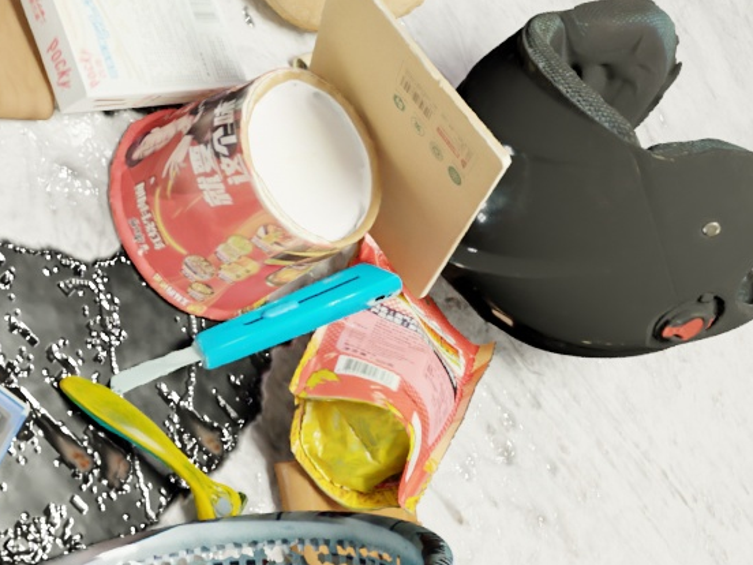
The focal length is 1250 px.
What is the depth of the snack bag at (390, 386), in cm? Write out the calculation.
Edge pixels: (431, 298), (326, 494)
Actual span parallel to the image plane: about 14.3 cm
Span in the image = sqrt((431 - 326)^2 + (494 - 298)^2) = 222 px
Depth = focal length * actual span / span in the image = 1250 * 14.3 / 222 = 80.5 cm
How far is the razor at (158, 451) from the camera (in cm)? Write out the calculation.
Edge pixels: (63, 377), (232, 515)
Actual span parallel to the image plane: about 12.1 cm
Span in the image = sqrt((232 - 63)^2 + (515 - 377)^2) = 218 px
Depth = focal length * actual span / span in the image = 1250 * 12.1 / 218 = 69.4 cm
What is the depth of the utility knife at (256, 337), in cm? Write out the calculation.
Edge pixels: (111, 390), (393, 273)
Actual span parallel to the image plane: about 18.1 cm
Span in the image = sqrt((393 - 111)^2 + (390 - 273)^2) = 305 px
Depth = focal length * actual span / span in the image = 1250 * 18.1 / 305 = 74.2 cm
